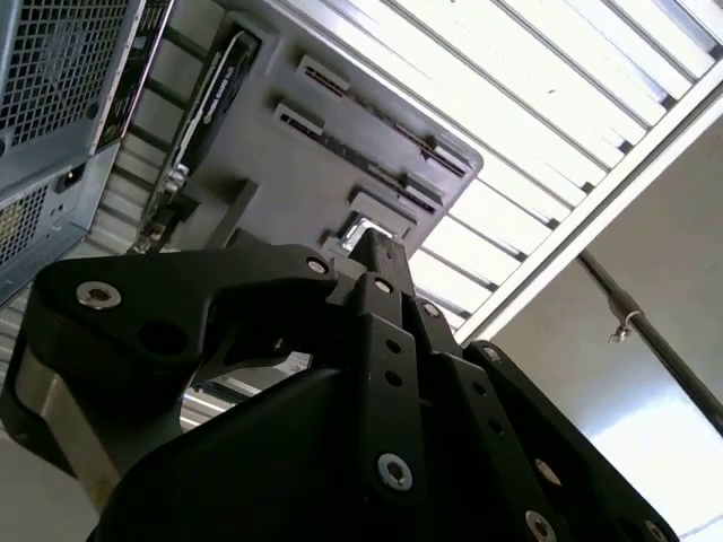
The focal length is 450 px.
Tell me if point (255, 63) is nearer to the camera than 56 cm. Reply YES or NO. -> YES
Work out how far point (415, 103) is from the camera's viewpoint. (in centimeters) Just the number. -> 33.4
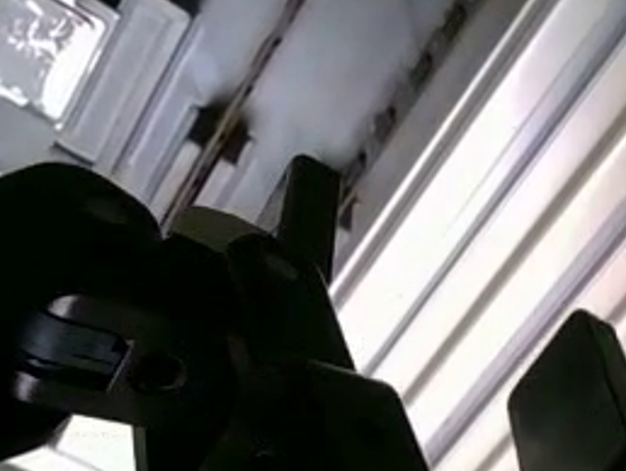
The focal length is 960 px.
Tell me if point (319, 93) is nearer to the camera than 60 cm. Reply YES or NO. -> YES
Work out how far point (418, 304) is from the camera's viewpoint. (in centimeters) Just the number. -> 30.5
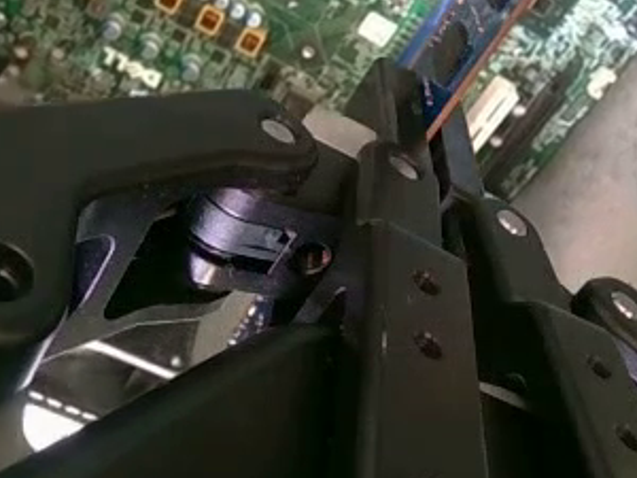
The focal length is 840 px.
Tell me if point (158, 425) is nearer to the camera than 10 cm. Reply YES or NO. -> YES
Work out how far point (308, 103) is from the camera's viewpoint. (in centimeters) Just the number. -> 36.6
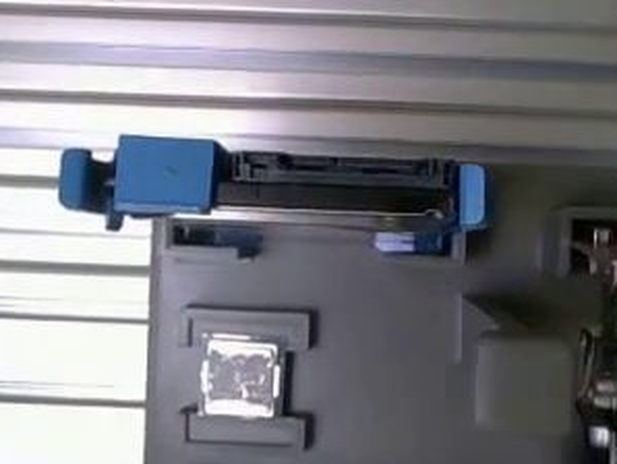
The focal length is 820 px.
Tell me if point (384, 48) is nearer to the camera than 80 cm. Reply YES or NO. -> YES
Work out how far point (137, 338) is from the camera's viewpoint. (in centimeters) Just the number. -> 38.7
